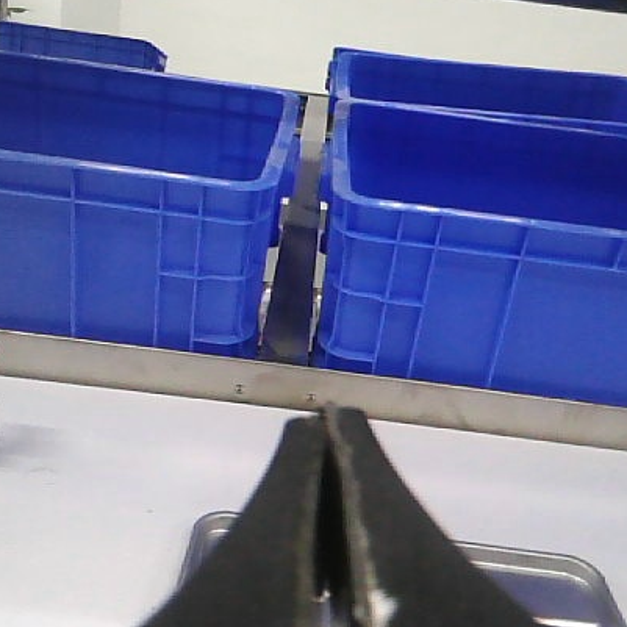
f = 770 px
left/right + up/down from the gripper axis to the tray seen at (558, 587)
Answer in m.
The sideways and vertical offset from the gripper's axis to the tray seen at (558, 587) is 0.134 meters to the right and 0.254 meters down.
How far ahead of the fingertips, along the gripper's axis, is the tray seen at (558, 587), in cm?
Looks like 24.8 centimeters.
